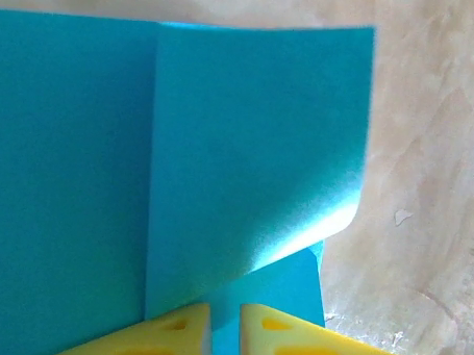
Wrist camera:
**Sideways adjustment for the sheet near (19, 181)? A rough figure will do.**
0.03 m to the left

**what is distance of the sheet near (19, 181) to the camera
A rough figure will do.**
about 0.06 m

